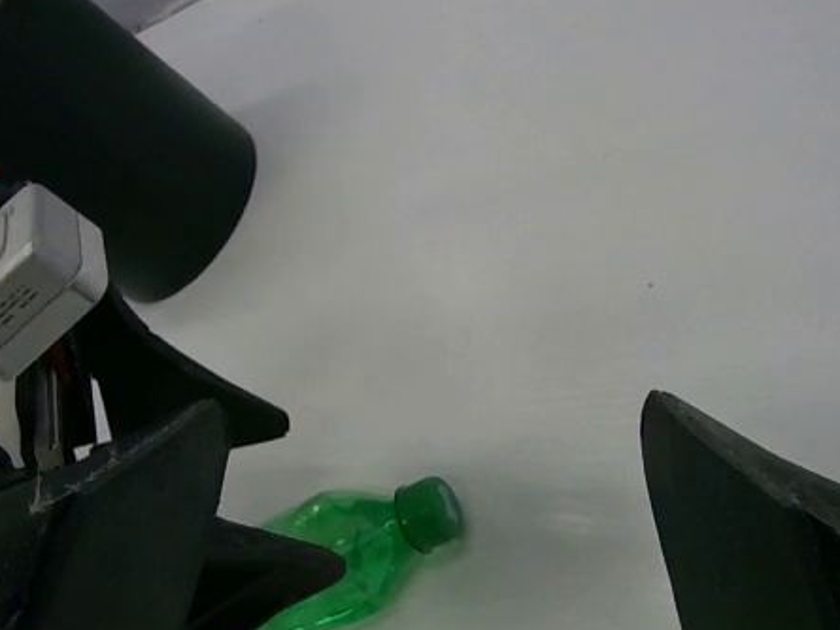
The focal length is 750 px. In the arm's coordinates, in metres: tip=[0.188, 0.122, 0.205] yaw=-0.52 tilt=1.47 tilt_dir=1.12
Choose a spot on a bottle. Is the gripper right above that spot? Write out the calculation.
Bottle: at (382, 536)
Where the gripper would land: (727, 589)
Offset right in the picture ≈ -0.139 m
Offset up in the picture ≈ 0.035 m
Picture right, in the arm's axes = (cos(yaw), sin(yaw)) = (cos(-0.52), sin(-0.52)) = (0.868, -0.497)
Picture up, in the arm's axes = (-sin(yaw), cos(yaw)) = (0.497, 0.868)
Move = offset right · picture right + offset up · picture up = -0.139 · (0.868, -0.497) + 0.035 · (0.497, 0.868) = (-0.103, 0.099) m
Goal = tip + move = (0.188, 0.122) + (-0.103, 0.099) = (0.085, 0.221) m
Distance to move = √((-0.103)² + 0.099²) = 0.143 m
Lined up (within 0.02 m)? 0.143 ≥ 0.02, so no
